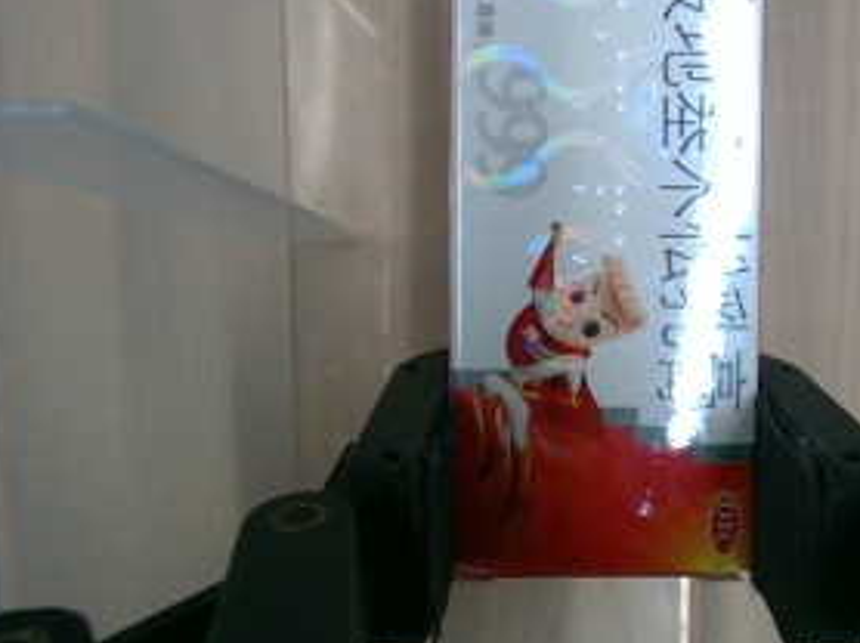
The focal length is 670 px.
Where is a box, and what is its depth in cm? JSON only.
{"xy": [604, 75], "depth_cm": 8.7}
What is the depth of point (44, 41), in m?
0.13
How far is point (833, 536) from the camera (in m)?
0.07
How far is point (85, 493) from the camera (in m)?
0.14
